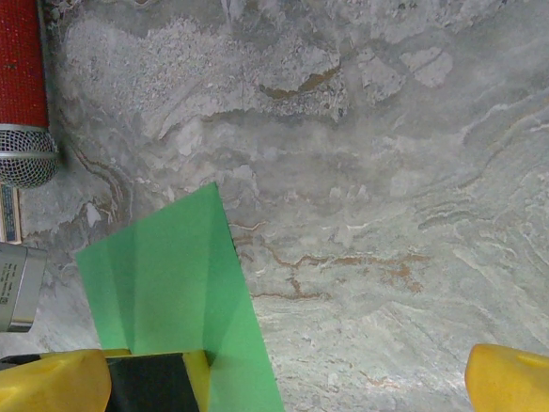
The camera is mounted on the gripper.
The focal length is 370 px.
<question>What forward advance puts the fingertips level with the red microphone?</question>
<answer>roughly 18.9 centimetres</answer>
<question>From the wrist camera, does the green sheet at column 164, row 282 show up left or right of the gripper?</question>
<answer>left</answer>
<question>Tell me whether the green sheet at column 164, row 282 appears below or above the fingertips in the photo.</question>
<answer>above</answer>
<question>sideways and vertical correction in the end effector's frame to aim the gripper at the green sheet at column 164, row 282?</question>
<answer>left 7.7 centimetres / down 6.1 centimetres</answer>
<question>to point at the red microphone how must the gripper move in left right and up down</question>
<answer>left 18.9 centimetres / up 1.4 centimetres</answer>
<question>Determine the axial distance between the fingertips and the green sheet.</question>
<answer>roughly 12.7 centimetres</answer>
